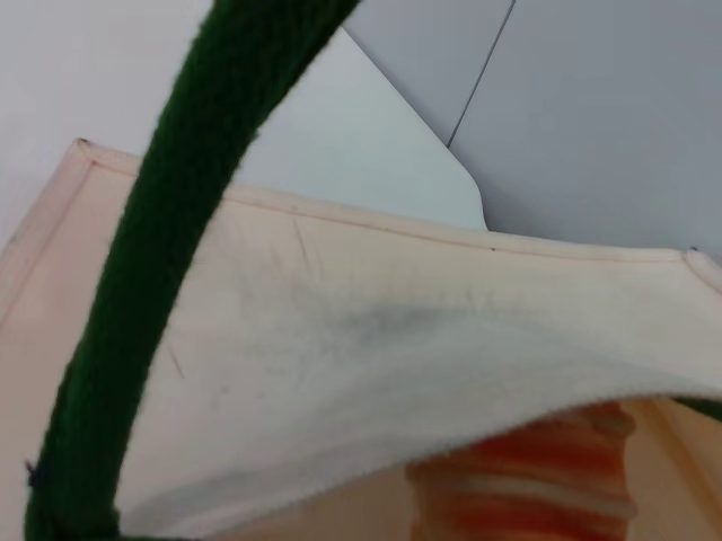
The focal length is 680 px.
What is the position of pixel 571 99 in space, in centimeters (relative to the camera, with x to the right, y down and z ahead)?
(12.7, -10.8, 42.9)

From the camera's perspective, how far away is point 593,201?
1.416 feet

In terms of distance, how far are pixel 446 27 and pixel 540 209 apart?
15.0 cm

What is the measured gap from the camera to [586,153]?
430 mm

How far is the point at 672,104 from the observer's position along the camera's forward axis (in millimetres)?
375

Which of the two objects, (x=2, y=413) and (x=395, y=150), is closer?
(x=2, y=413)

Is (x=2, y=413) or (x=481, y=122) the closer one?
(x=2, y=413)

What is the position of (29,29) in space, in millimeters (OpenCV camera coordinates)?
(-220, -158, 448)

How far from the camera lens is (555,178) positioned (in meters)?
0.452

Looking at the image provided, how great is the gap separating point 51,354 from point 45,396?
21 millimetres

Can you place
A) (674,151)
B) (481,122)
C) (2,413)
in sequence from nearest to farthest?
(2,413) → (674,151) → (481,122)

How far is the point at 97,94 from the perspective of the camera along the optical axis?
42.4 cm

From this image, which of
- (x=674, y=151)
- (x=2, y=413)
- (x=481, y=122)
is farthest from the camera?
(x=481, y=122)

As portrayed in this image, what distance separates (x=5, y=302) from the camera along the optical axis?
30.7 cm

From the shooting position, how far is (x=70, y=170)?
0.368m

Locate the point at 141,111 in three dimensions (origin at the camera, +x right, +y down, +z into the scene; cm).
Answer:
(-14.0, -10.0, 42.5)

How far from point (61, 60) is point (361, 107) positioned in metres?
0.197

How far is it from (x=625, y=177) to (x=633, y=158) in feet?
0.041

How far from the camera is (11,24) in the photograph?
0.447m

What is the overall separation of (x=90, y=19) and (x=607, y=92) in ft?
1.131

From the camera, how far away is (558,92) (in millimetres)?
436

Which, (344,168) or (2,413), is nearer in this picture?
(2,413)

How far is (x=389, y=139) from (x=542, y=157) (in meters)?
0.104
